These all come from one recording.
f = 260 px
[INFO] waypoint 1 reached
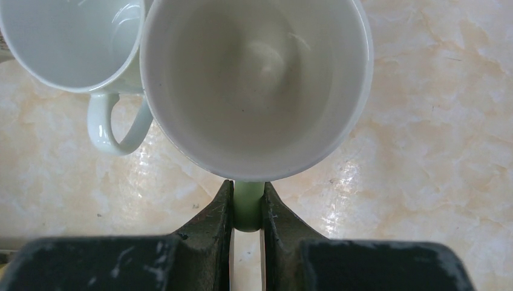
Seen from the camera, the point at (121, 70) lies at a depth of 141 mm.
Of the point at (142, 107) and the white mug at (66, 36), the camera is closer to the white mug at (66, 36).
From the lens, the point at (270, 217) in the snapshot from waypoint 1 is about 90 mm away.
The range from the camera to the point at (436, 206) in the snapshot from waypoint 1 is 220 mm.
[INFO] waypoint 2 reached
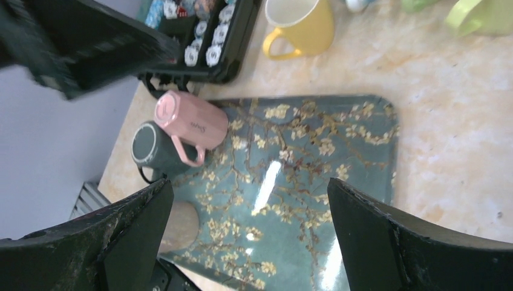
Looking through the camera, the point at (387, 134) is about 344 mm away.
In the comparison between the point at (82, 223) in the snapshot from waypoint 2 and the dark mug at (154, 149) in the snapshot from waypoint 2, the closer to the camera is the point at (82, 223) in the snapshot from waypoint 2.
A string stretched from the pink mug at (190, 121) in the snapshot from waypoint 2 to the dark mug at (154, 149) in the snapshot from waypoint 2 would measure 86 mm.
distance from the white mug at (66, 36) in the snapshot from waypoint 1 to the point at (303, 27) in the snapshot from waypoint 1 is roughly 162 mm
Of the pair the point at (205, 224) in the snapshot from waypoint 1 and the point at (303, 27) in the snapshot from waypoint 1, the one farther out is the point at (303, 27) in the snapshot from waypoint 1.
